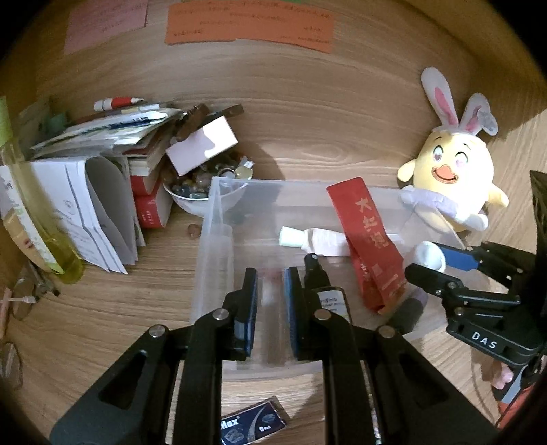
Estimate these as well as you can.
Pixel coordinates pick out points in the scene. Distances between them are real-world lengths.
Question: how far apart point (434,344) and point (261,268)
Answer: It's about 8.5 in.

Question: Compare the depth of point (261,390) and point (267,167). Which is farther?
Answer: It's point (267,167).

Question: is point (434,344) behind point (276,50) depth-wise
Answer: No.

